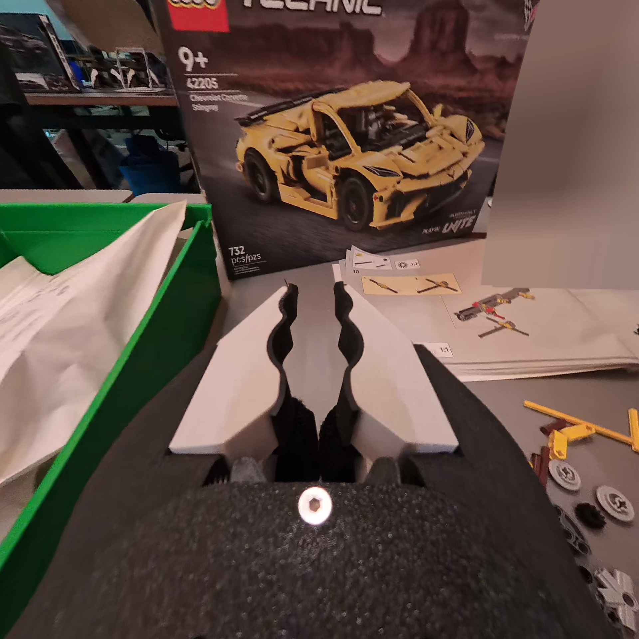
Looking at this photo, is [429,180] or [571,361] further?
[429,180]

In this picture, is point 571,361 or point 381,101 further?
point 381,101

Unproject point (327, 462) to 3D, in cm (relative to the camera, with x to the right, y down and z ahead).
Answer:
(0.6, 9.8, 18.4)

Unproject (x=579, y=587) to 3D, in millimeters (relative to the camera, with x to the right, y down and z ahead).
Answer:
(42, 44, 44)

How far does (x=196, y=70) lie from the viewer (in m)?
0.208

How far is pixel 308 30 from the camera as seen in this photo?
21.5 centimetres

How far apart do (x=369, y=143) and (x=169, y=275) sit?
24.6 cm

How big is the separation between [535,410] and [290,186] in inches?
12.11

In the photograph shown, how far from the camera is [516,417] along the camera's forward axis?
0.217 meters

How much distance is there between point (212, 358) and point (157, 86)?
2153mm

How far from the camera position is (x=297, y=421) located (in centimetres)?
20.6

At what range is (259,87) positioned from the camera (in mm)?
227

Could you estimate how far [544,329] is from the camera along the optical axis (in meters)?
0.275

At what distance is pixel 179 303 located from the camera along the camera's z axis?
0.189 meters

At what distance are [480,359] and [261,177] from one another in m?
0.279

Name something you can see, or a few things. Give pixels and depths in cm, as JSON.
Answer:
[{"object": "green bin", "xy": [104, 345], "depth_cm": 12.8}]

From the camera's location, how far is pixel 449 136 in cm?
31.2

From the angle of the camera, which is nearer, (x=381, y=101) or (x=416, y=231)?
(x=381, y=101)
